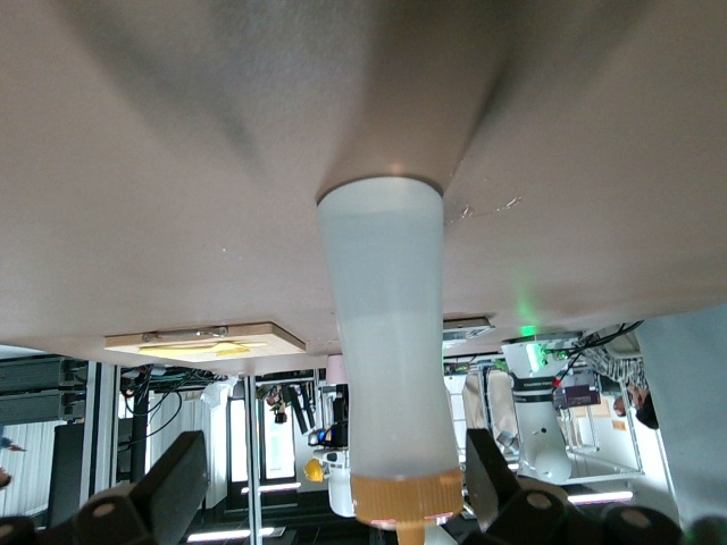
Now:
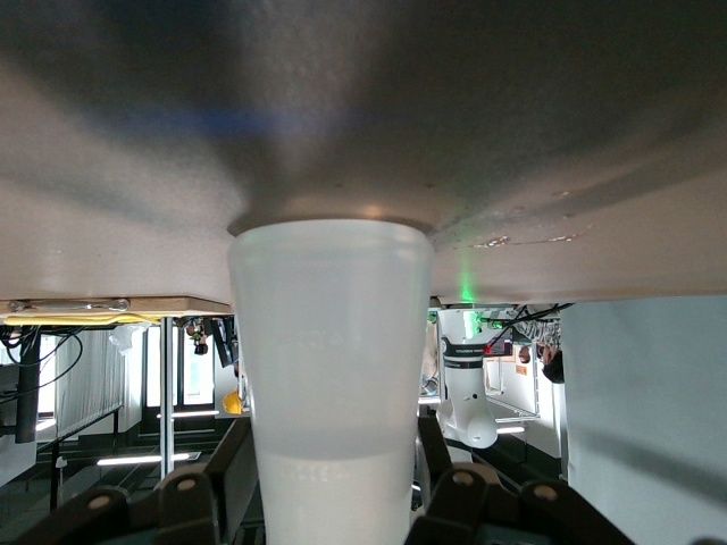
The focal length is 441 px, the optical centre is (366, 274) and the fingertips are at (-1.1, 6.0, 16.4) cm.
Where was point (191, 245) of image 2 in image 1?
[281, 240]
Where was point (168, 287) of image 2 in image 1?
[257, 310]
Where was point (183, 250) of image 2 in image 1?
[274, 249]
